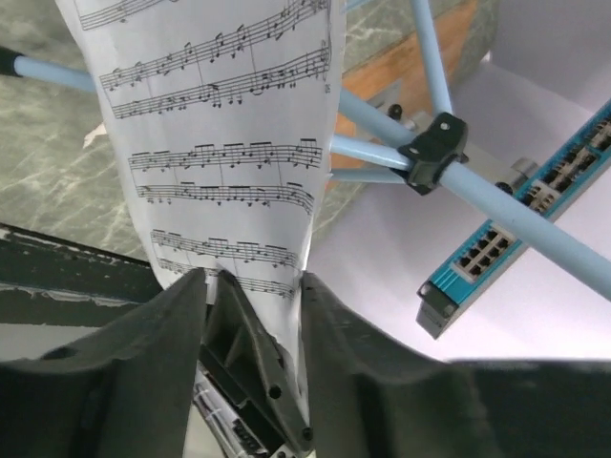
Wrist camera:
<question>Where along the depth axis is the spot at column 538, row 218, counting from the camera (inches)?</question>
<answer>11 inches</answer>
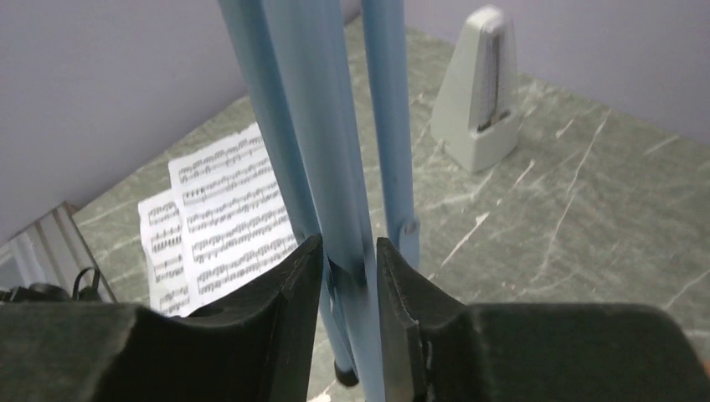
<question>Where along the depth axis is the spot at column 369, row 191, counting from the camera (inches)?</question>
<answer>21 inches</answer>
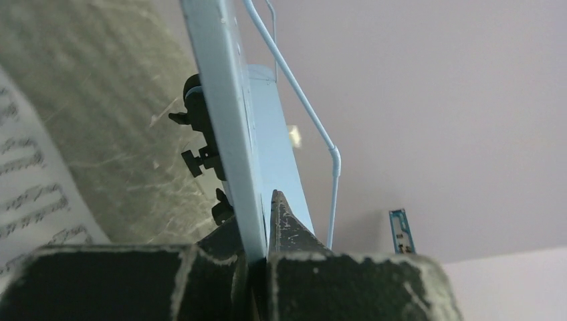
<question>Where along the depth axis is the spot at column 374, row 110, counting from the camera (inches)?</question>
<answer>26 inches</answer>
